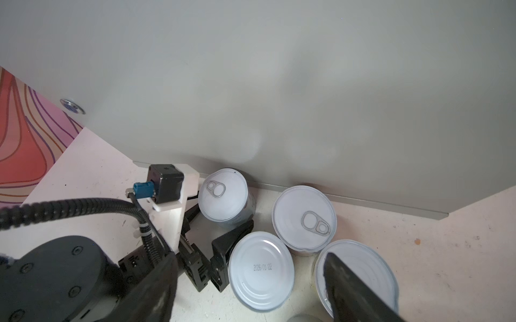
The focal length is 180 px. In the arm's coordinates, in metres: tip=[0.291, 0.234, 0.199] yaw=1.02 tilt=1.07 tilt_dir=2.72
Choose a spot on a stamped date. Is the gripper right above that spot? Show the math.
Stamped date: at (262, 267)
Spot straight below the gripper: (273, 275)
Error right in the image ≈ -0.012 m
Error up in the image ≈ 0.008 m
Image right, in the arm's axes = (cos(yaw), sin(yaw)) = (cos(1.02), sin(1.02)) = (0.523, 0.852)
Image up, in the arm's axes = (-sin(yaw), cos(yaw)) = (-0.852, 0.523)
Move = error right × image right + error up × image up = -0.012 × (0.523, 0.852) + 0.008 × (-0.852, 0.523) = (-0.013, -0.006) m
New position = tip + move = (0.291, 0.234) + (-0.013, -0.006) = (0.278, 0.228) m
Length of the move = √((-0.013)² + (-0.006)²) = 0.014 m
Lined up (within 0.02 m)? 0.014 < 0.02, so yes
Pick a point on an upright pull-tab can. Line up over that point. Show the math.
Upright pull-tab can: at (223, 195)
Spot straight below the gripper: (273, 275)
Error right in the image ≈ -0.063 m
Error up in the image ≈ 0.094 m
Image right, in the arm's axes = (cos(yaw), sin(yaw)) = (cos(1.02), sin(1.02)) = (0.523, 0.852)
Image up, in the arm's axes = (-sin(yaw), cos(yaw)) = (-0.852, 0.523)
Move = error right × image right + error up × image up = -0.063 × (0.523, 0.852) + 0.094 × (-0.852, 0.523) = (-0.113, -0.005) m
New position = tip + move = (0.291, 0.234) + (-0.113, -0.005) = (0.178, 0.229) m
Length of the move = √((-0.113)² + (-0.005)²) = 0.113 m
Lined up before moving (within 0.02 m)? 0.113 ≥ 0.02, so no
